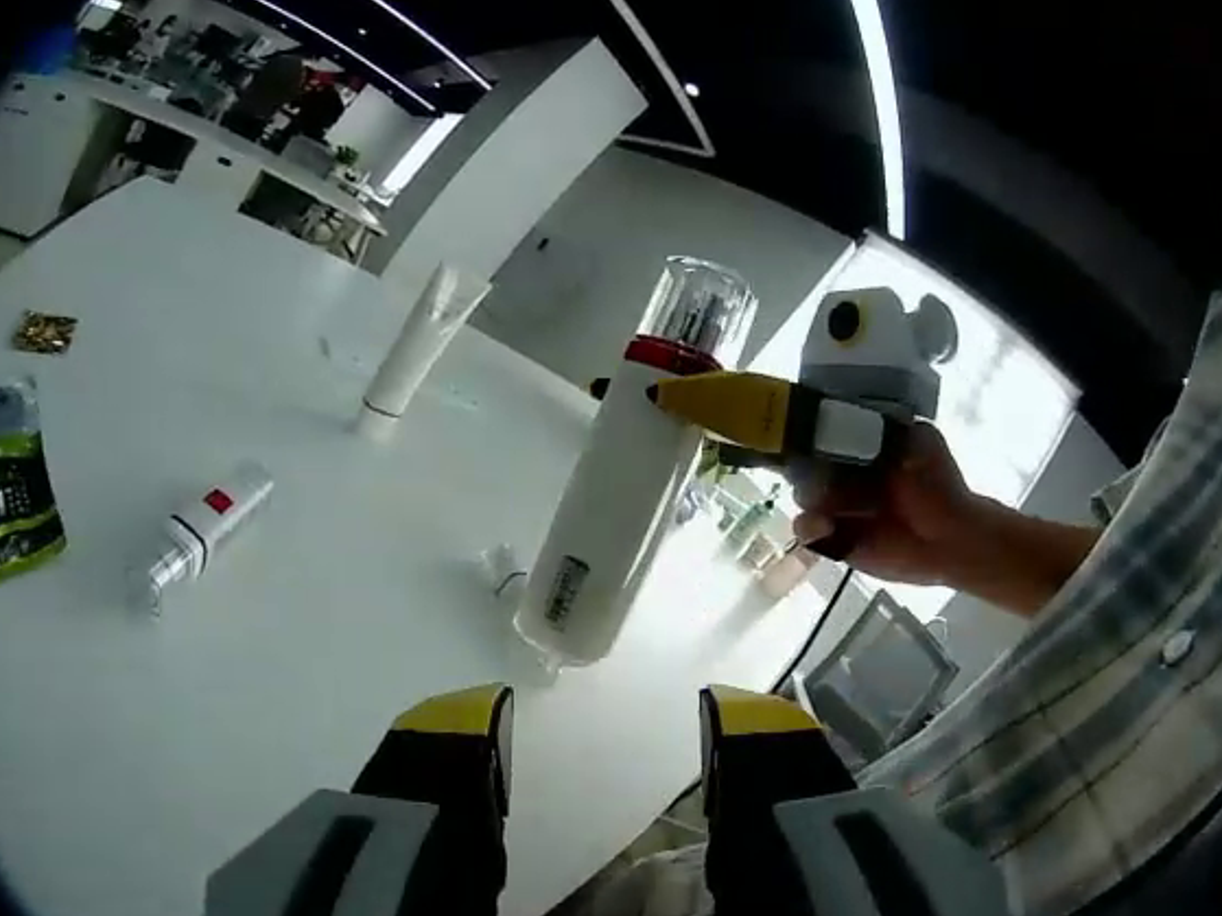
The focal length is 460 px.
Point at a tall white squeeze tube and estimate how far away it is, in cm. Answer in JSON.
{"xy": [635, 468], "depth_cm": 16.2}
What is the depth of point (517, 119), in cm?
207.1
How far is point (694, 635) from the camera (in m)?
0.560
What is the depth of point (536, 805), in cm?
20.9
